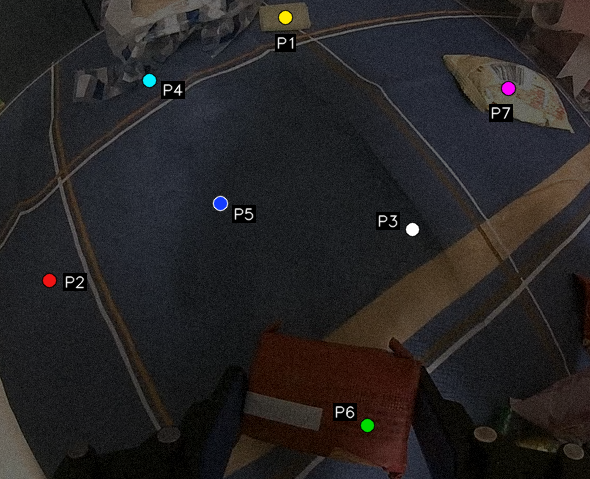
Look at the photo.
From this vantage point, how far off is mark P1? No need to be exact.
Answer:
About 22 cm
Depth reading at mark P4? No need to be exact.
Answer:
About 21 cm
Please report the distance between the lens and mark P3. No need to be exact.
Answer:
About 17 cm
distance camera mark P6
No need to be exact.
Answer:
About 9 cm
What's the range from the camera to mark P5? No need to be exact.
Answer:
About 17 cm
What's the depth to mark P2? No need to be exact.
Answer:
About 16 cm
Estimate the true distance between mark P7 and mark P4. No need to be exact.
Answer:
About 27 cm
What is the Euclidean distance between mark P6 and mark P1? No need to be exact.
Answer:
About 28 cm
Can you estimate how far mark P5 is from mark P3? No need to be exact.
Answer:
About 10 cm
